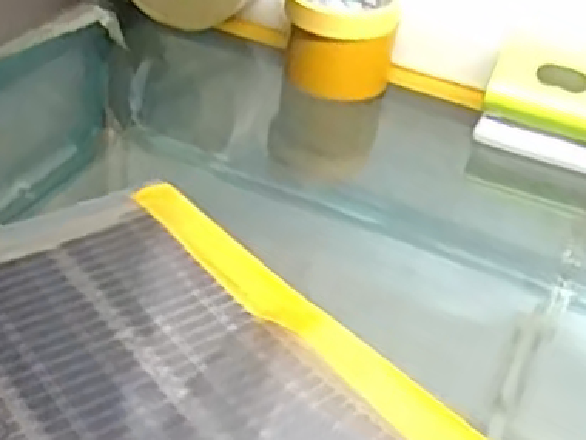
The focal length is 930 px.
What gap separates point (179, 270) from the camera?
557 mm

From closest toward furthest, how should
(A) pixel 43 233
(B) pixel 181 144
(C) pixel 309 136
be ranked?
(A) pixel 43 233, (C) pixel 309 136, (B) pixel 181 144

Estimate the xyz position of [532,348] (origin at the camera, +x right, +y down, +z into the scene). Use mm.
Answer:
(224, 120, 899)

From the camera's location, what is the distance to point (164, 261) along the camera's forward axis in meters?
0.561

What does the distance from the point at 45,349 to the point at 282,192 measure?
45.8cm

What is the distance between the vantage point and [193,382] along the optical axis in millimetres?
484

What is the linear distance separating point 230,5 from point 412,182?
0.244 meters

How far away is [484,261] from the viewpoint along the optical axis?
894 millimetres

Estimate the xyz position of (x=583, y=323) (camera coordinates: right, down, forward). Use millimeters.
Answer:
(263, 93, 873)

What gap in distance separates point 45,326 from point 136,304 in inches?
2.11

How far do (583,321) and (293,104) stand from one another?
33.0 cm

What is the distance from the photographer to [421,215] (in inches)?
35.51

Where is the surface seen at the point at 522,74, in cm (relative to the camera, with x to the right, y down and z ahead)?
(17.4, -11.1, 72.1)

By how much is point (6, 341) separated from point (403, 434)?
0.210 metres

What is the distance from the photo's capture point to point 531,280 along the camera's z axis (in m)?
0.885

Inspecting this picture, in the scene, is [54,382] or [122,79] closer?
[54,382]

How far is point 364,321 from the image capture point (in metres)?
0.936

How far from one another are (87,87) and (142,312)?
0.501 m

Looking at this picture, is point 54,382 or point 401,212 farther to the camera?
point 401,212

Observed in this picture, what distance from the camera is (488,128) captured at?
734mm

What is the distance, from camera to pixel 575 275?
87.1 cm

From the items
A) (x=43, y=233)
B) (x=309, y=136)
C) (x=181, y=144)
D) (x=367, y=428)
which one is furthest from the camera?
(x=181, y=144)
